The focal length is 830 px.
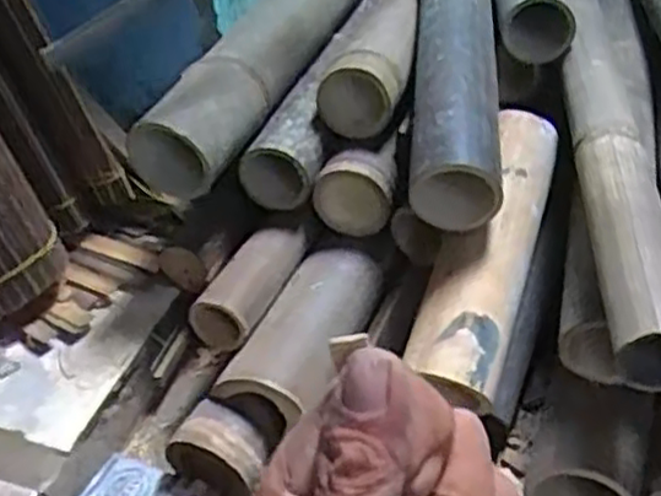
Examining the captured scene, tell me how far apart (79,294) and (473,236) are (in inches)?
13.45

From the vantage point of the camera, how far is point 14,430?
2.115 feet

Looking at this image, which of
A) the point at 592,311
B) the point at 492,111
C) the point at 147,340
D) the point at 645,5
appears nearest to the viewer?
the point at 592,311

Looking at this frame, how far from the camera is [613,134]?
57.5cm

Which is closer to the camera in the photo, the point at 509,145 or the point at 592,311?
the point at 592,311

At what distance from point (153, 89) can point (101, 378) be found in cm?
28.1

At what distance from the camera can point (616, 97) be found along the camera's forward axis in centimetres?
62.8

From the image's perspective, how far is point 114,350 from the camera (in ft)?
2.287

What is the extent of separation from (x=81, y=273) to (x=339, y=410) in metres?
0.551

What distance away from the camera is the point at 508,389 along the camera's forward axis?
0.618m

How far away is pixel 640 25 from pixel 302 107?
0.342 m

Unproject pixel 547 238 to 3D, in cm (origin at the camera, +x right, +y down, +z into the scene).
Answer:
(17.8, -0.7, 67.0)

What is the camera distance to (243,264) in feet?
2.237

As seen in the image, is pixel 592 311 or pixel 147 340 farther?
pixel 147 340

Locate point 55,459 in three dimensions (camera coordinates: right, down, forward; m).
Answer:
(-0.194, 0.149, 0.625)

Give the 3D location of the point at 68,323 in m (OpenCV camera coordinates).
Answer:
(-0.213, 0.061, 0.710)

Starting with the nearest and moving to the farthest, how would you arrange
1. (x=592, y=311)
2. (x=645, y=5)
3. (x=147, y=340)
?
(x=592, y=311), (x=147, y=340), (x=645, y=5)

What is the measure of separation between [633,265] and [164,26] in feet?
1.359

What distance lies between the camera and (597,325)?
1.767 feet

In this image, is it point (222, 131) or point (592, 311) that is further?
point (222, 131)

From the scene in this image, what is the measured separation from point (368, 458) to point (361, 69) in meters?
0.488

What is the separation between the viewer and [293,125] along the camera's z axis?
711 millimetres

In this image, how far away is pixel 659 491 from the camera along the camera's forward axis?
549 millimetres
